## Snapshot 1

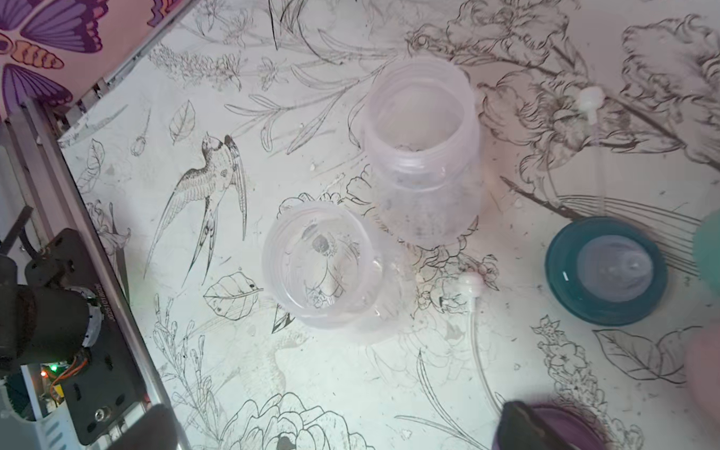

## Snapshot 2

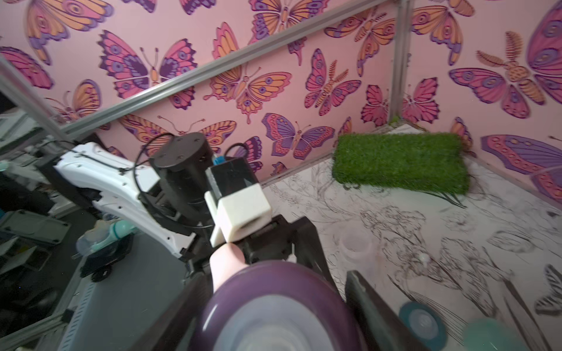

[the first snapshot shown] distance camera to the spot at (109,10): 0.448 m
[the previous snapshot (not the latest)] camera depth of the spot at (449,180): 0.190 m
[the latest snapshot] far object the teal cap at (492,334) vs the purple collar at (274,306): the teal cap
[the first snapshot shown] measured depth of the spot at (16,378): 0.331 m
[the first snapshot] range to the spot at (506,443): 0.097 m
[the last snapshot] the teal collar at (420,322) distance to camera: 0.333 m
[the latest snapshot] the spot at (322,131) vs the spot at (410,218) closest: the spot at (410,218)
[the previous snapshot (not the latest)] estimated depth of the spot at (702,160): 0.268 m
